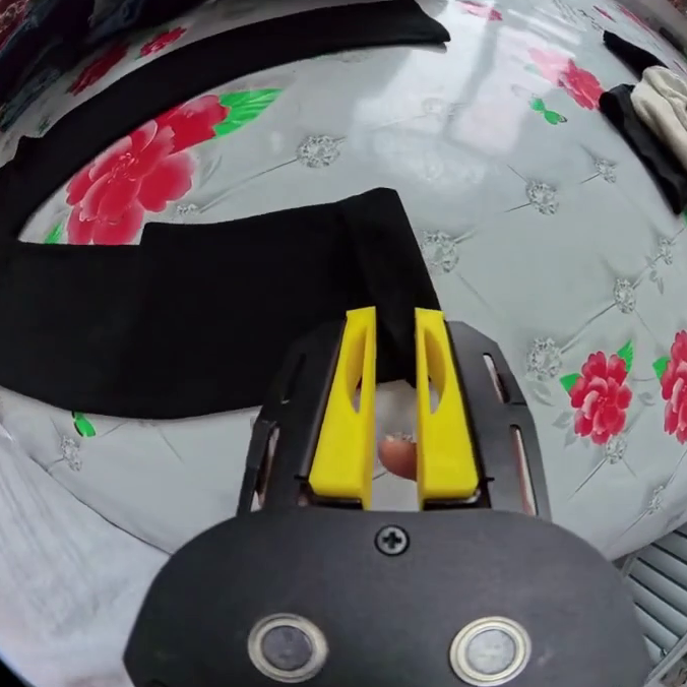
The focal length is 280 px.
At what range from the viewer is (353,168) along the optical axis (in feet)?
0.589

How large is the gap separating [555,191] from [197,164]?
29.8 centimetres

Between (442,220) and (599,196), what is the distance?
0.578ft

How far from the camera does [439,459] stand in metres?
0.064

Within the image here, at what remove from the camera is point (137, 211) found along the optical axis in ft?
0.618

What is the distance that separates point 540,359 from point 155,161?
0.351 metres

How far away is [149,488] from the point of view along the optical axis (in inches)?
6.87

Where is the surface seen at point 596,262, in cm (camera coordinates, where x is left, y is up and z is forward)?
(-20.9, 6.4, 17.1)

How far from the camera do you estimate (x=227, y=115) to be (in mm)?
189

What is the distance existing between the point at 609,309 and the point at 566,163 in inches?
5.58

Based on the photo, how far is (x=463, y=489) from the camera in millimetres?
58

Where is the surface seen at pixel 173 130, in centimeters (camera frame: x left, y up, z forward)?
(16.4, 18.7, 19.2)

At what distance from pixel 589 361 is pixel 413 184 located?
0.633ft

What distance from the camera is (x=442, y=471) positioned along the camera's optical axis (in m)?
0.062

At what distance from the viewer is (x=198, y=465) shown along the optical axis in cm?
17.4

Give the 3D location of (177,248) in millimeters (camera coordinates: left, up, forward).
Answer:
(121, 65, 181)

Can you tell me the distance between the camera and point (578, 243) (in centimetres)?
17.2

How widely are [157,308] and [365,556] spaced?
0.200m
